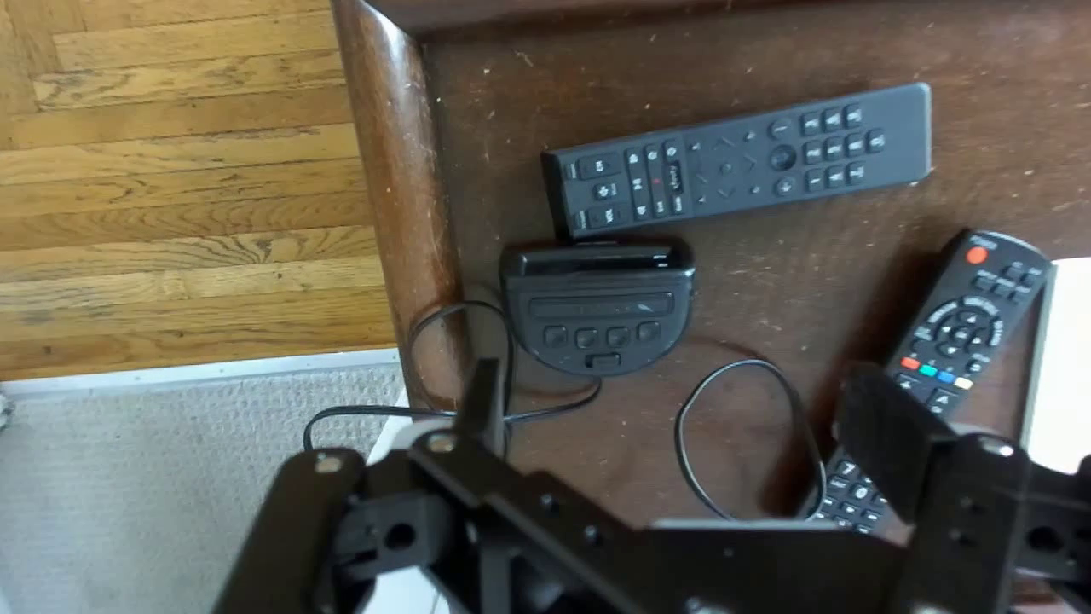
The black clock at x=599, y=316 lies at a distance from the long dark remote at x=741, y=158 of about 10.2 cm.
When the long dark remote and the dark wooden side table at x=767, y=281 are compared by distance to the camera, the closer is the long dark remote.
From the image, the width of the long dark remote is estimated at 4.4 cm.
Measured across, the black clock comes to 9.0 cm.
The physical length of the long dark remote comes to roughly 18.0 cm.
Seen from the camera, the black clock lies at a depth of 30.7 cm.
